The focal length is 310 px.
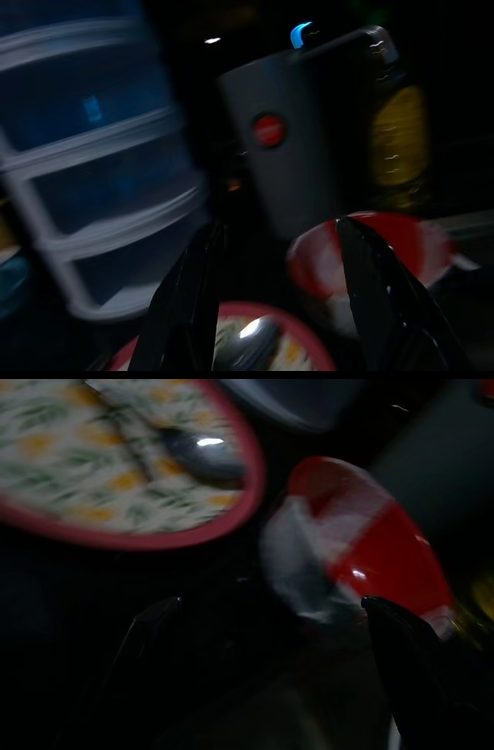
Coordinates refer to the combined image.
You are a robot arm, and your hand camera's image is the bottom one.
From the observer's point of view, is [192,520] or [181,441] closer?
[192,520]

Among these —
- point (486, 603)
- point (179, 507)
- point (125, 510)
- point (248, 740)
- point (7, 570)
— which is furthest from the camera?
point (486, 603)

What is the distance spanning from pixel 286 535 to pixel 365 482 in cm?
9.8

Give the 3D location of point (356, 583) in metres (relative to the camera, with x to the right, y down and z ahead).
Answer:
(0.092, 0.021, 0.260)

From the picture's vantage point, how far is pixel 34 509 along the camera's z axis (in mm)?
135

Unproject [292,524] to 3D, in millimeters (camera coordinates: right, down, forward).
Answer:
(29, -21, 191)

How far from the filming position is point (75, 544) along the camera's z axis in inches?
5.50

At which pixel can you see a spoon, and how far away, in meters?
(192,448), 0.228 meters

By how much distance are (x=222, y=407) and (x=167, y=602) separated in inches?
9.70

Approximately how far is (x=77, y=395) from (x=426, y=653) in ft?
0.742

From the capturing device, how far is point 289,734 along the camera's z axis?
6.22 inches

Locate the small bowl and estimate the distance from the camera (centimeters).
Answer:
[362,553], 26.9 centimeters

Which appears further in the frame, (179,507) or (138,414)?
(138,414)

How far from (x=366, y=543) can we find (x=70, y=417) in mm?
233

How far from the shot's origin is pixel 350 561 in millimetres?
267

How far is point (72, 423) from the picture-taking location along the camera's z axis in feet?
0.580

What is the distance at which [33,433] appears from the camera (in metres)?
0.158

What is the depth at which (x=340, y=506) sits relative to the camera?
257mm

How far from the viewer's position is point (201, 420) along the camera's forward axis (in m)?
0.255

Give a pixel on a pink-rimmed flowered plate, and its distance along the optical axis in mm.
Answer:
(94,464), 169 mm
